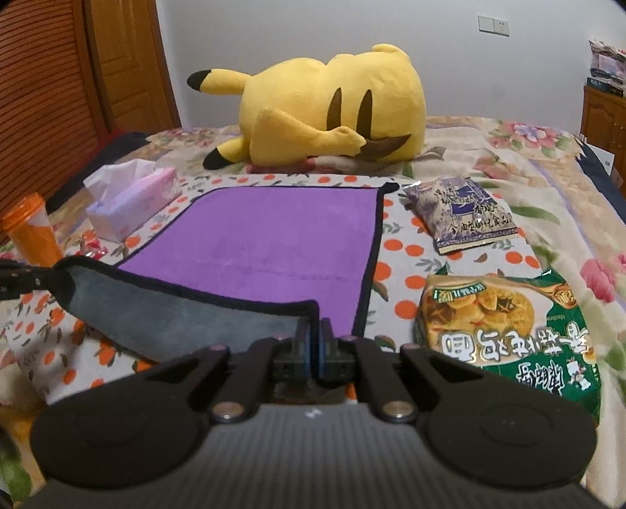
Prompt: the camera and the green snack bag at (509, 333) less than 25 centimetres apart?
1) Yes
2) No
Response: 1

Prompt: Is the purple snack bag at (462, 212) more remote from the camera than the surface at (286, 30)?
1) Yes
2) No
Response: 2

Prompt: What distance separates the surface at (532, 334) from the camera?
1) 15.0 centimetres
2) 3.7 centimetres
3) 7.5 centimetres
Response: 1

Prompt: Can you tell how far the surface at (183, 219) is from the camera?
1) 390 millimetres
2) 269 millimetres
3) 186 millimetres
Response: 1

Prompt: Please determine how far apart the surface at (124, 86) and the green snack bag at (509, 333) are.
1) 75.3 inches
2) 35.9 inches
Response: 1

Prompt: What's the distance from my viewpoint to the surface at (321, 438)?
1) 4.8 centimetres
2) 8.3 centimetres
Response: 1

